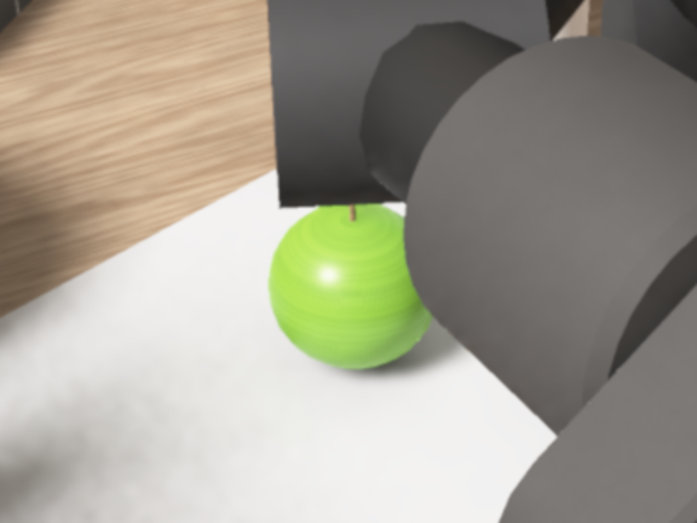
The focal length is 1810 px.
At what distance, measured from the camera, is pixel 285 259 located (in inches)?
26.26

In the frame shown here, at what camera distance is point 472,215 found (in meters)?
0.356

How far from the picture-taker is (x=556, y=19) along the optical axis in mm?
447

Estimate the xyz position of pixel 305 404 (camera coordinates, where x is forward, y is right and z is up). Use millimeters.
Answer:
(676, -16, -53)

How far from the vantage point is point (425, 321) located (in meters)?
0.672

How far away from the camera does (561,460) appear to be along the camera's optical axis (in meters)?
0.315

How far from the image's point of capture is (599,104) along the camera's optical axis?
1.150ft

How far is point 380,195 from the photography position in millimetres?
444

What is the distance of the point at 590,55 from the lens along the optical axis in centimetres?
36.9

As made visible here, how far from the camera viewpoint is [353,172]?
434 millimetres
